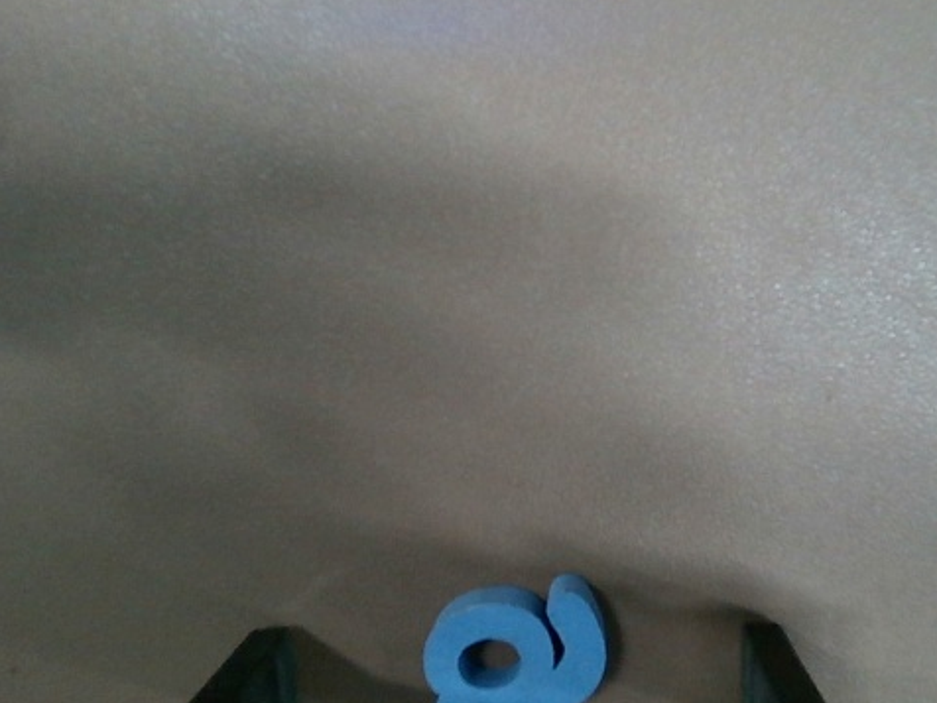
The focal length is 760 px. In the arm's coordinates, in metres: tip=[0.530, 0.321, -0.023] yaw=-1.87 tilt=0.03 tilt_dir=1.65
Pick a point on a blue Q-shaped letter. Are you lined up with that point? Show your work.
Blue Q-shaped letter: pixel (554, 676)
Going straight down, the gripper lands at: (519, 636)
Gap right in the picture ≈ 0.009 m
Gap up in the picture ≈ 0.006 m (measured parallel to the ground, though from here the point appears below the landing spot)
Picture right, in the arm's axes = (cos(yaw), sin(yaw)) = (cos(-1.87), sin(-1.87)) = (-0.295, -0.956)
Picture up, in the arm's axes = (-sin(yaw), cos(yaw)) = (0.956, -0.295)
Move = gap right * picture right + gap up * picture up = 0.009 * (-0.295, -0.956) + 0.006 * (0.956, -0.295) = (0.003, -0.010) m
Goal = tip + move = (0.530, 0.321) + (0.003, -0.010) = (0.533, 0.311) m
Distance to move = sqrt(0.003^2 + (-0.010)^2) = 0.010 m
Lined up (within 0.02 m)? 0.010 < 0.02, so yes
